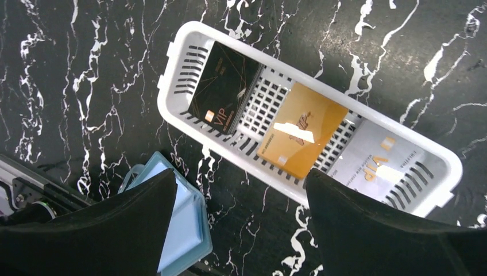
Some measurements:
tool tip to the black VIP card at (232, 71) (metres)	0.14
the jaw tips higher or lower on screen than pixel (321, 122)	lower
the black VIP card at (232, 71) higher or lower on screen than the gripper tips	higher
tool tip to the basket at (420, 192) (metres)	0.17
